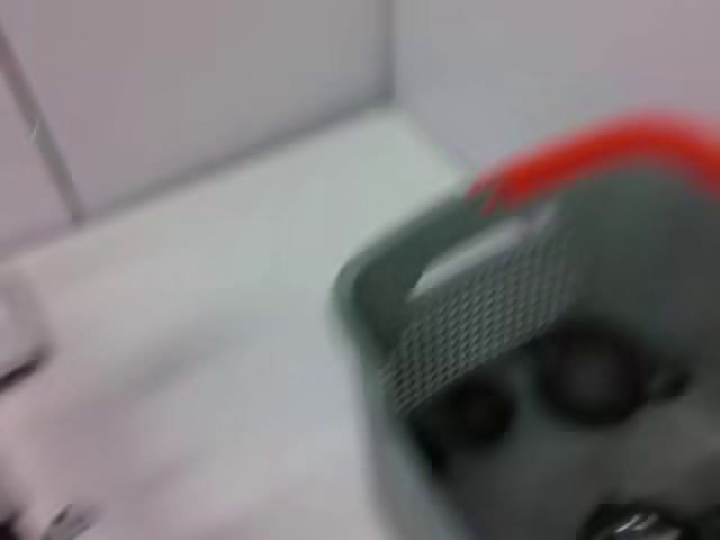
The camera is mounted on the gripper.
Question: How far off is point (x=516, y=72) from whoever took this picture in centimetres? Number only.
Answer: 58.9

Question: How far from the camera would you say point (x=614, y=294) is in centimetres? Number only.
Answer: 52.3

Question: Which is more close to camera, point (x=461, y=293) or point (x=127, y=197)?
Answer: point (x=461, y=293)

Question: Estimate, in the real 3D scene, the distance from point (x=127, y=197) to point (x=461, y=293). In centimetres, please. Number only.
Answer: 40.7

